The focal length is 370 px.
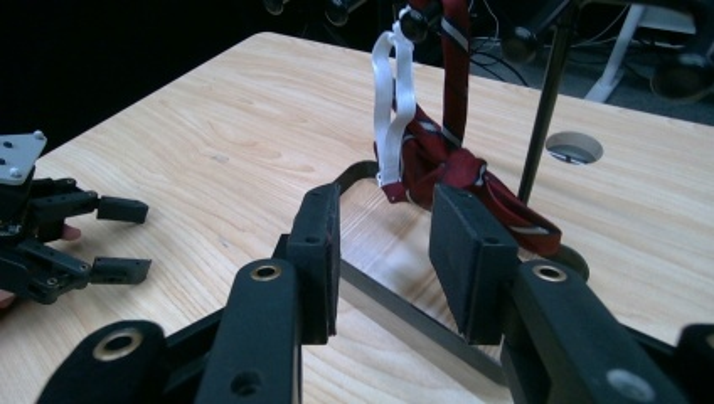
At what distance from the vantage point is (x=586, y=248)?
0.900 ft

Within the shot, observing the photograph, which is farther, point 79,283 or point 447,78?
point 79,283

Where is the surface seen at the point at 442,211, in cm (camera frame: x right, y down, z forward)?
(2.3, 0.3, 9.8)

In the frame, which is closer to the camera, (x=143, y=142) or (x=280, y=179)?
(x=280, y=179)

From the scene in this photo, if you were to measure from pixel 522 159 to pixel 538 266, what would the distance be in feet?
1.005

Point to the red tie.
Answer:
(458, 165)

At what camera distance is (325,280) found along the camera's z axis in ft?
0.251

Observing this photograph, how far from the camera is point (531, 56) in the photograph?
12.5 centimetres

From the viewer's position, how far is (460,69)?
0.557ft

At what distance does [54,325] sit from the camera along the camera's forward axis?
0.970ft

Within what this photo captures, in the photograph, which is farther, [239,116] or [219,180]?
[239,116]

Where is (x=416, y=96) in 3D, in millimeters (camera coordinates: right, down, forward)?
(73, -127, 444)

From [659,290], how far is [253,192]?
1.114 feet

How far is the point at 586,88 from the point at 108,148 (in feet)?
5.438

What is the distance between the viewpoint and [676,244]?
0.266 metres

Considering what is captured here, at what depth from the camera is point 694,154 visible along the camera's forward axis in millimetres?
324

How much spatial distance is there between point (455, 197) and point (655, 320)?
0.230 m

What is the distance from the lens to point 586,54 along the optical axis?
5.351 ft
